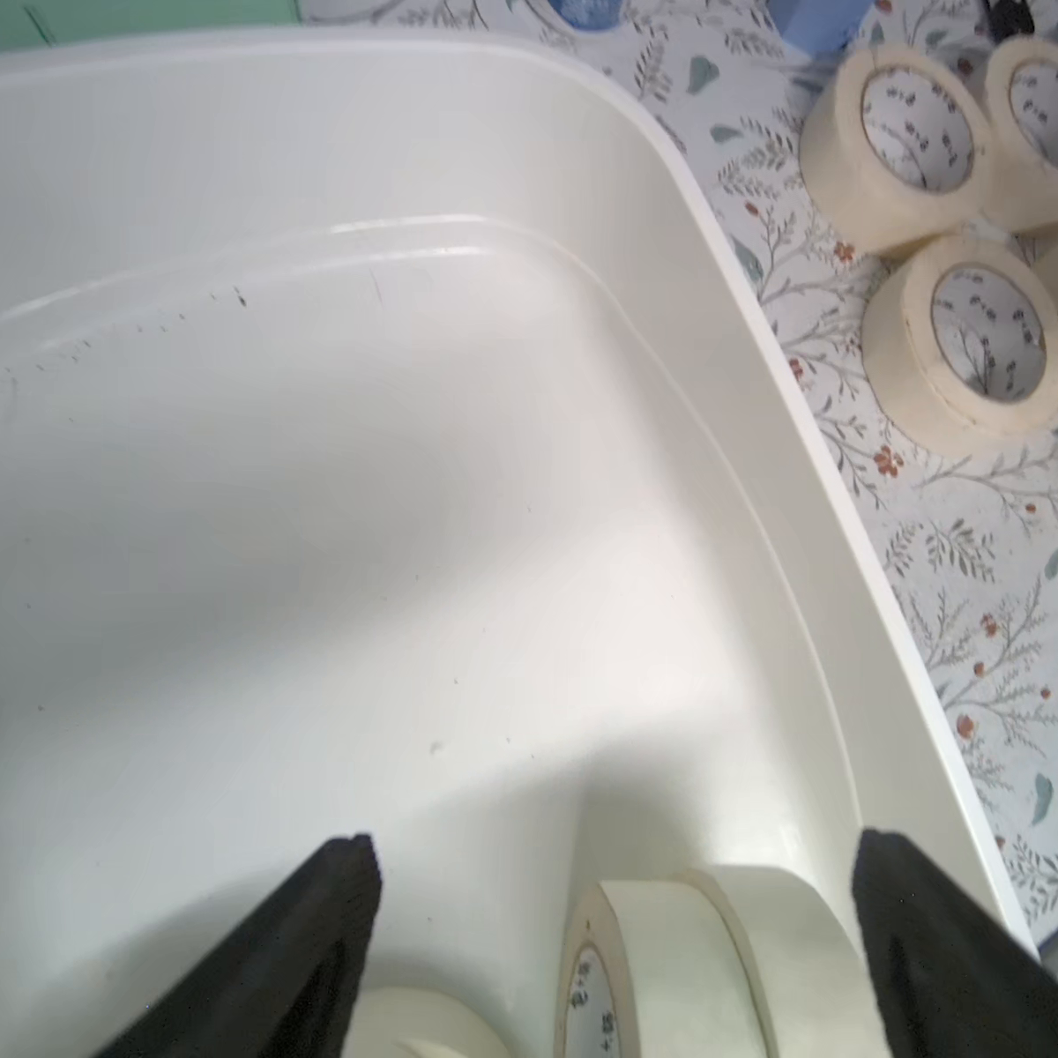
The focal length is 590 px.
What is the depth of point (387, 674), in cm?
24.9
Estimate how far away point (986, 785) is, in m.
0.316
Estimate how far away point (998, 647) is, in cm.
33.6
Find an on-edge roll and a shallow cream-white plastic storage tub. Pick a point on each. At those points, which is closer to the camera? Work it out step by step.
On-edge roll: pixel (894, 148), depth: about 37.3 cm
Shallow cream-white plastic storage tub: pixel (306, 497), depth: about 25.4 cm
Comparison: 25.4 < 37.3
Closer to the camera: shallow cream-white plastic storage tub
